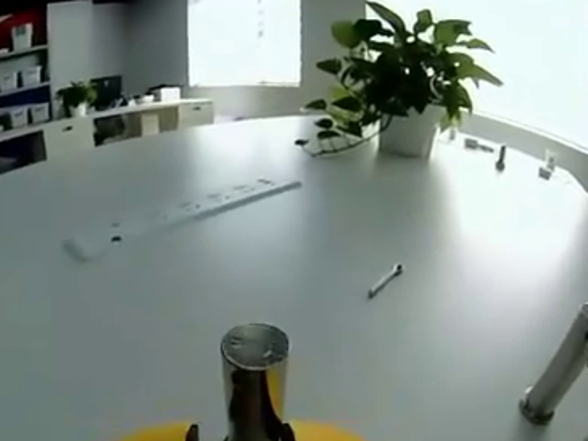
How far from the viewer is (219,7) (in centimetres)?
338.3

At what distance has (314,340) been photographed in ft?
0.60

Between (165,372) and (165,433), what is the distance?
72mm

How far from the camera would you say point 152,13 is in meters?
4.12

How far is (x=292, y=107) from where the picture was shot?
3170 mm

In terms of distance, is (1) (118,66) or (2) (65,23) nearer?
(2) (65,23)

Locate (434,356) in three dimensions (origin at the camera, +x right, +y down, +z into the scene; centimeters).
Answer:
(8.5, 7.5, 17.8)

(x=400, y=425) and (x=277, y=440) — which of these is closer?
(x=277, y=440)

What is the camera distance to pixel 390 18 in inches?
26.04

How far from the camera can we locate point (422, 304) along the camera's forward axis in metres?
0.23

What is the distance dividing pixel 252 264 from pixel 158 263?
0.240 feet

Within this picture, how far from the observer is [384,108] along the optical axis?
0.65 meters

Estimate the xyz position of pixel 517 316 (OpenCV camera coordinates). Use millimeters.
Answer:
(179, 64, 219)

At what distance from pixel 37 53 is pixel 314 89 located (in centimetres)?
416.6

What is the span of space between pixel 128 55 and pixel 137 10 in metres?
0.83

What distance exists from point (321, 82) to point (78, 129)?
6.678 feet

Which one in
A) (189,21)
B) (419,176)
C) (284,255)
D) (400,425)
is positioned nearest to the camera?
(400,425)

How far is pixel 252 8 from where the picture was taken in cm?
312.0

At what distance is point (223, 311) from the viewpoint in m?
0.20

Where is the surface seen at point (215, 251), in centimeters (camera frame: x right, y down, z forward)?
(-6.4, 2.5, 27.2)

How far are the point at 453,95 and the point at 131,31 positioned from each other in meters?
5.65

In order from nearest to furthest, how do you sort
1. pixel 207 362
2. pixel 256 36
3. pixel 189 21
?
pixel 207 362, pixel 256 36, pixel 189 21

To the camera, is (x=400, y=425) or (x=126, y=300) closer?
(x=400, y=425)
